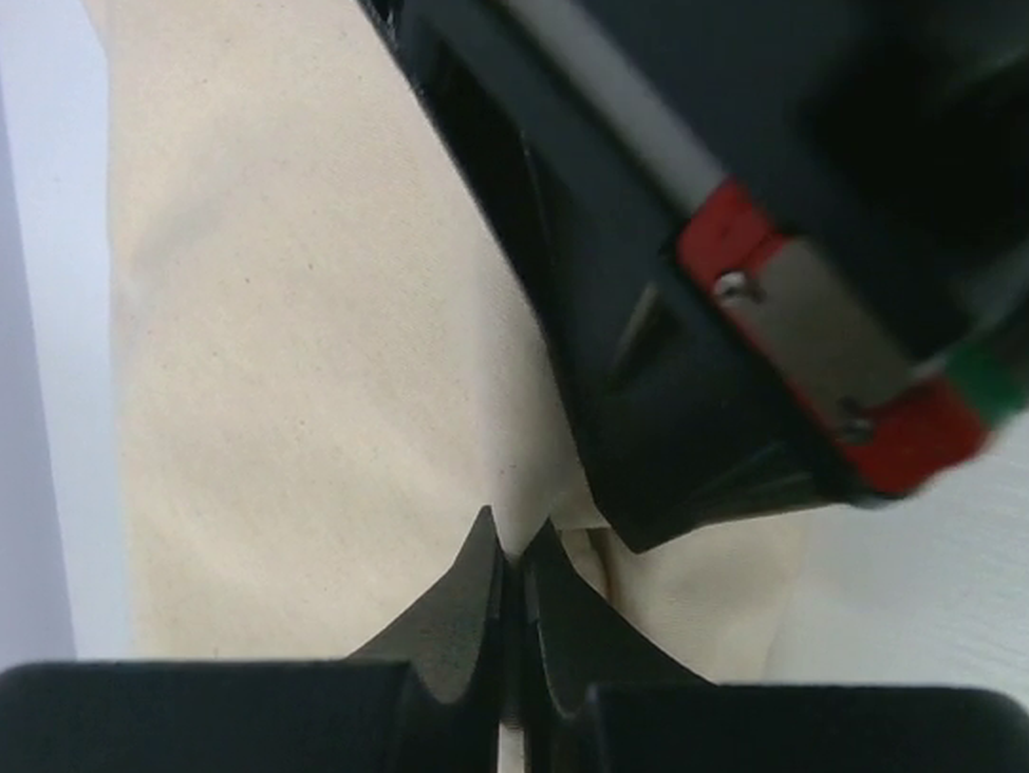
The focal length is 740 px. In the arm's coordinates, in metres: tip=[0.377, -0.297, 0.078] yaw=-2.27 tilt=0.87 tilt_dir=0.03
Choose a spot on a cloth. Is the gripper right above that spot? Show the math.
Cloth: at (333, 375)
Going straight down, the gripper lands at: (559, 517)
Offset right in the picture ≈ -0.075 m
Offset up in the picture ≈ 0.022 m
Picture right, in the arm's axes = (cos(yaw), sin(yaw)) = (cos(-2.27), sin(-2.27)) = (-0.644, -0.765)
Picture up, in the arm's axes = (-sin(yaw), cos(yaw)) = (0.765, -0.644)
Move = offset right · picture right + offset up · picture up = -0.075 · (-0.644, -0.765) + 0.022 · (0.765, -0.644) = (0.065, 0.043) m
New position = tip + move = (0.377, -0.297) + (0.065, 0.043) = (0.442, -0.254) m
Distance to move = √(0.065² + 0.043²) = 0.078 m
Lined up (within 0.02 m)? 0.078 ≥ 0.02, so no
